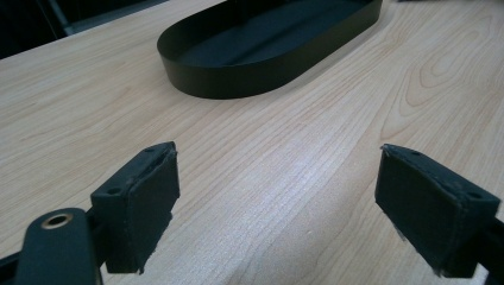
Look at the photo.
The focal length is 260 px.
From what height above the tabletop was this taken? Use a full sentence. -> The camera is 12.9 centimetres above the tabletop.
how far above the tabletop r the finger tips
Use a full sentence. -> The tool tip's height over the tabletop is 4.3 centimetres.
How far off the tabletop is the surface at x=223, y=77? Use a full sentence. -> Relative to the tabletop, the height of the surface at x=223, y=77 is 2.1 centimetres.
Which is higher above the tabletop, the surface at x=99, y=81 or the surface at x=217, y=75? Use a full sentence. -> The one that's higher is the surface at x=217, y=75.
